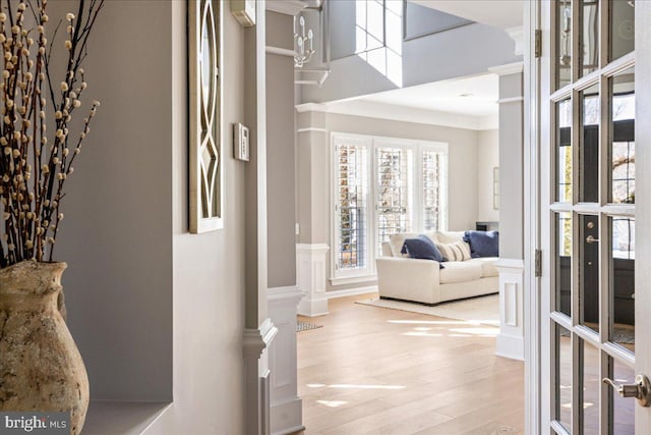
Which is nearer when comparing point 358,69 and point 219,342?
point 219,342

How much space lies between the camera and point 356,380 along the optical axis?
428 centimetres

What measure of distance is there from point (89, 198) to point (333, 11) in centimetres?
694

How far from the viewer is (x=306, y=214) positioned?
721 centimetres

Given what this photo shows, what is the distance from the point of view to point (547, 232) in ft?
6.64

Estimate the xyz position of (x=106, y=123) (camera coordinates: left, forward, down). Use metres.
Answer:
(0.45, 1.20, -0.19)

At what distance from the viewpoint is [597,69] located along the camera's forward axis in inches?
62.1

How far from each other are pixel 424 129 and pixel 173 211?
28.2 ft

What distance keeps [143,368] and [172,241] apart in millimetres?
265

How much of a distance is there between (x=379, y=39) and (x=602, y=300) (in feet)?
19.0

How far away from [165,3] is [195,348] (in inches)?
30.2

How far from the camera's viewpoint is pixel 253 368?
1.92 m

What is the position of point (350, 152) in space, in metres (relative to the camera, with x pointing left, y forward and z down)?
(-0.36, 8.45, -0.94)

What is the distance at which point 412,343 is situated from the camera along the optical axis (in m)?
5.44

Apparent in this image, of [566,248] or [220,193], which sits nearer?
[220,193]

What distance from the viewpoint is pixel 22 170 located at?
907mm

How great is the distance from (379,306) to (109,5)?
21.3 feet

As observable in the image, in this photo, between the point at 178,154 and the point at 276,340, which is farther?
the point at 276,340

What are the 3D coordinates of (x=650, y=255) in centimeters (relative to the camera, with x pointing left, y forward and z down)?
(-67, 121, 8)

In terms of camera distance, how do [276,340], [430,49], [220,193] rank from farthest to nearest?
[430,49]
[276,340]
[220,193]

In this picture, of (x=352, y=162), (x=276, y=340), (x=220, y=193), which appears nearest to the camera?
(x=220, y=193)

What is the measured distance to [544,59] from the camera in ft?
6.75

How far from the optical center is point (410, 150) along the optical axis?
927cm
